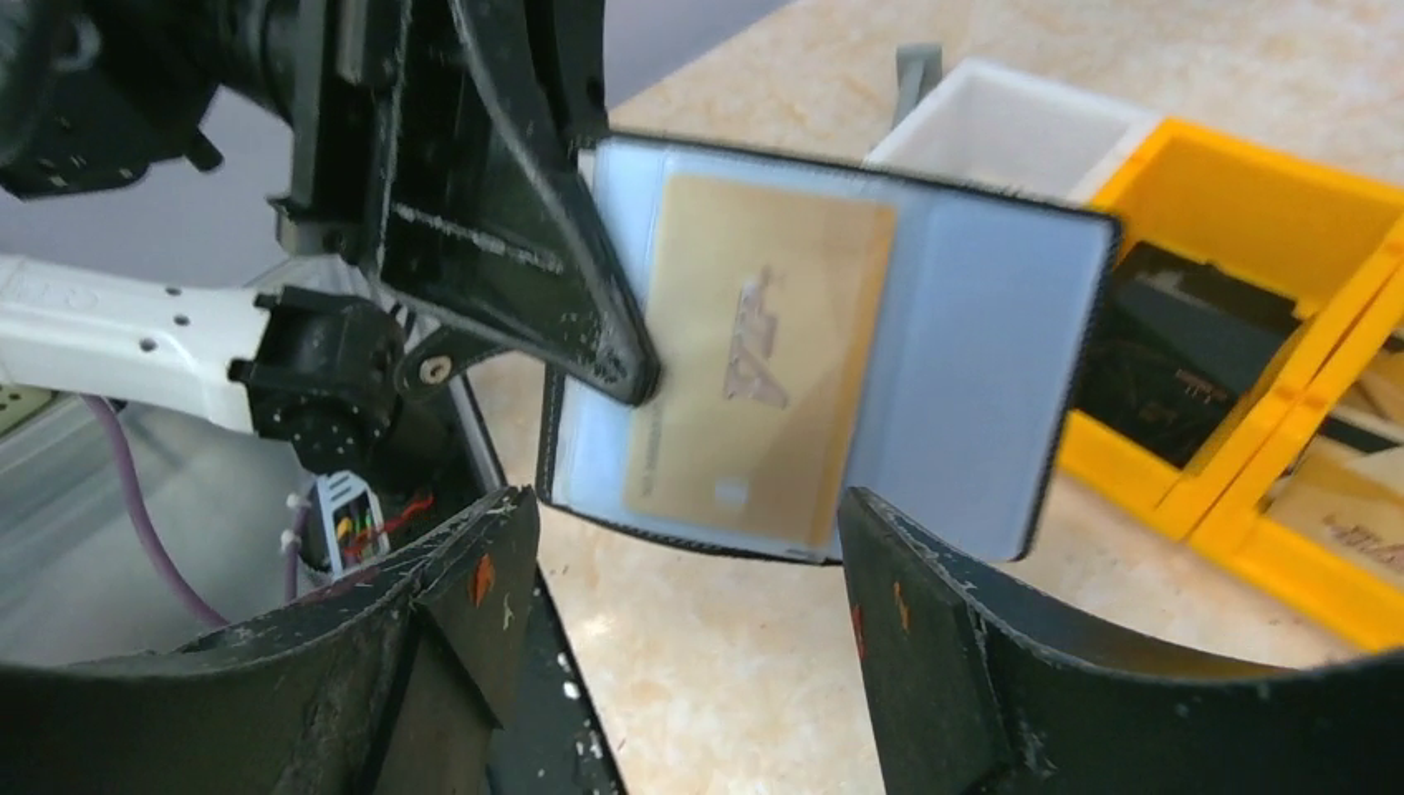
Question: Along its longest axis, how long is the tan card at pixel (x=767, y=255) in mm?
Answer: 83 millimetres.

Question: Would the tan card at pixel (x=767, y=255) make it through a 40 millimetres-wide passage? Reply YES or NO.
Answer: NO.

Question: Please compare the white bin and the card holder and say which is nearer to the camera.
Answer: The card holder.

Question: Depth of the tan card at pixel (x=767, y=255) from the viewer in mm?
Answer: 165 millimetres.

